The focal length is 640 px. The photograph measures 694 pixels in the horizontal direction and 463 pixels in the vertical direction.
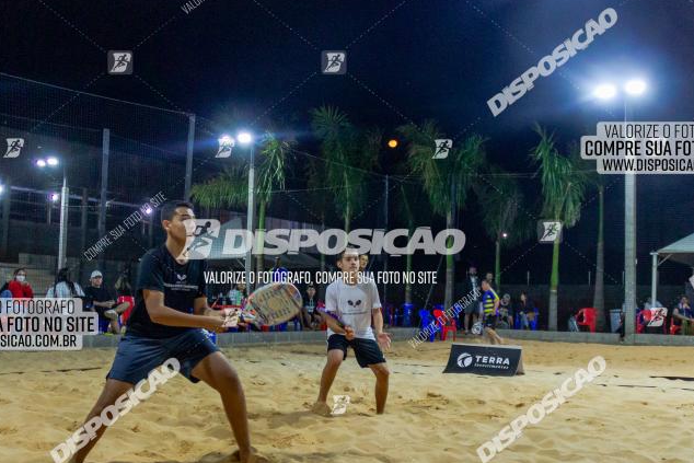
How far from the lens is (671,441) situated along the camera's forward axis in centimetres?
554

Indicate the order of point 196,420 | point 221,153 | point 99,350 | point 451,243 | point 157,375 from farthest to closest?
point 451,243 > point 221,153 > point 99,350 > point 157,375 > point 196,420

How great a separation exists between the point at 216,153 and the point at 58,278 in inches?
242

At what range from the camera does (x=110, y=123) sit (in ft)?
45.8

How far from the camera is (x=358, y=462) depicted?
15.2 ft

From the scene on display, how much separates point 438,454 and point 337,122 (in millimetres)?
19315

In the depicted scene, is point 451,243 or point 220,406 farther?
point 451,243

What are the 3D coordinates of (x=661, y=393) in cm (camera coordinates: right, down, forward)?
(419, 216, 857)

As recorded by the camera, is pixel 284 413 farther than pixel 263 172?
No

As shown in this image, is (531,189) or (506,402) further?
(531,189)

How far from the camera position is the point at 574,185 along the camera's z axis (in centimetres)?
2506

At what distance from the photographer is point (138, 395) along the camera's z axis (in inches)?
256

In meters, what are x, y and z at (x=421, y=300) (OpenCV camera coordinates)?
(3.03, 2.80, 25.97)

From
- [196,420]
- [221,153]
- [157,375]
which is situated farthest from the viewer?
[221,153]

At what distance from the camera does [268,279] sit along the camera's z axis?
18164 mm

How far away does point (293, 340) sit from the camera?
16735mm

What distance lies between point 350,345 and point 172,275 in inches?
114

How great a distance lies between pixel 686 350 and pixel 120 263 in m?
14.7

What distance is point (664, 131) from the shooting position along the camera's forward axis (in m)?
19.0

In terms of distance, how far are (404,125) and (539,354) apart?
38.8 ft

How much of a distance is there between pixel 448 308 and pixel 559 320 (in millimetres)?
7620

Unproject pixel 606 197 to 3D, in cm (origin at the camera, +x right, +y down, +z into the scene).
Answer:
(1079, -139, 2703)

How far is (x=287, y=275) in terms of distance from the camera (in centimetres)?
1999
